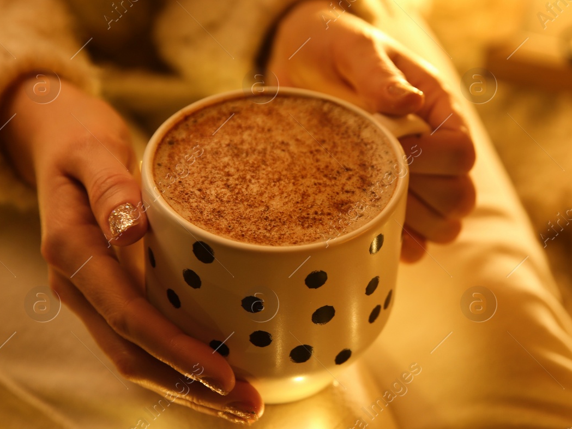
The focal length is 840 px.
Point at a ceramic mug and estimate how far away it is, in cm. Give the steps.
Location: (277, 284)
Opposite edges: (146, 279), (395, 276)
Size in the image = √((395 − 146)² + (279 − 276)²) = 249 px
Real size ≈ 9.8 cm
Distance from the camera = focal length × real size ÷ size in the image = 840 × 9.8 ÷ 249 = 33.1 cm
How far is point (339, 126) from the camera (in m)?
0.371
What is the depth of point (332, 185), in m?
0.344
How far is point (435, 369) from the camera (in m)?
0.445
